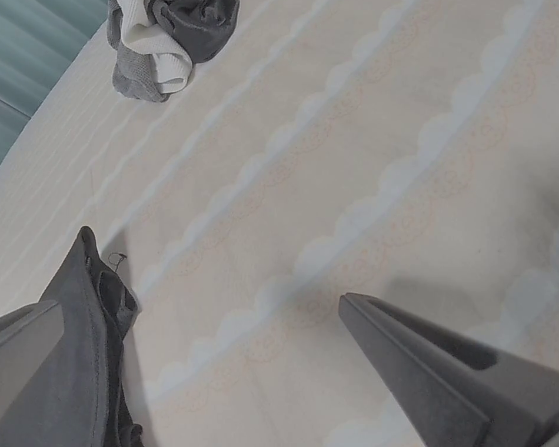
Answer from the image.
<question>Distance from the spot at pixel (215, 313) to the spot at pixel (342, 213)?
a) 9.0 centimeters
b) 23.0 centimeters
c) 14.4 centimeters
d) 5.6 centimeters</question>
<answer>a</answer>
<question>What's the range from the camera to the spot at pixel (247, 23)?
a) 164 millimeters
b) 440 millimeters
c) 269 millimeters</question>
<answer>c</answer>
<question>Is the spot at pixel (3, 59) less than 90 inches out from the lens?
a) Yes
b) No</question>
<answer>a</answer>
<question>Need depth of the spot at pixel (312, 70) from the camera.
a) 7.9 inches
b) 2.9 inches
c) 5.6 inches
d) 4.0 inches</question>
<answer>a</answer>
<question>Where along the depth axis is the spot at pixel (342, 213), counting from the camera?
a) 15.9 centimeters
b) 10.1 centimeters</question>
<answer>a</answer>
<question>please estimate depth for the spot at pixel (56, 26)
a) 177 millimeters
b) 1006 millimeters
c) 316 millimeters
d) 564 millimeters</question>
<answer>b</answer>
